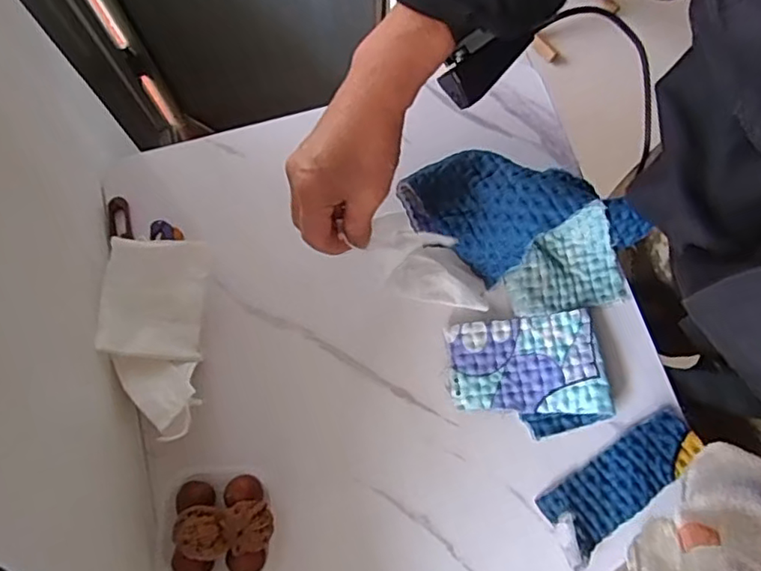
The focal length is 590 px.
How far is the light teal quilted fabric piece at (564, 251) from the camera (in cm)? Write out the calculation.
Endpoints: (502, 283), (616, 253)
True size ≈ 10.1 cm
Size in pixels = √((616 - 502)² + (283 - 253)²) = 118 px
Distance from the camera = focal length · true size / size in pixels = 590 · 10.1 / 118 = 50.5 cm
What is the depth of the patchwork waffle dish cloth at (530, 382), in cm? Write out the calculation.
Endpoints: (449, 375), (607, 375)
True size ≈ 13.5 cm
Size in pixels = 607 - 449 = 158 px
Distance from the camera = focal length · true size / size in pixels = 590 · 13.5 / 158 = 50.4 cm
